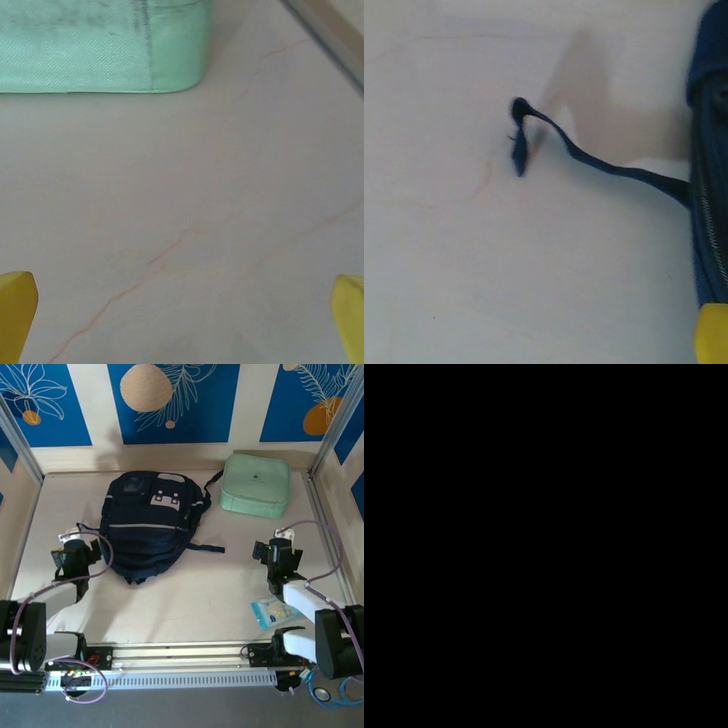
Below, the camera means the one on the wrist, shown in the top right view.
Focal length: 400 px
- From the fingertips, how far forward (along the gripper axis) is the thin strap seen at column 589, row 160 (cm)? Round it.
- 13 centimeters along the approach axis.
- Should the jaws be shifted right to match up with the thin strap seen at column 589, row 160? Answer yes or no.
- yes
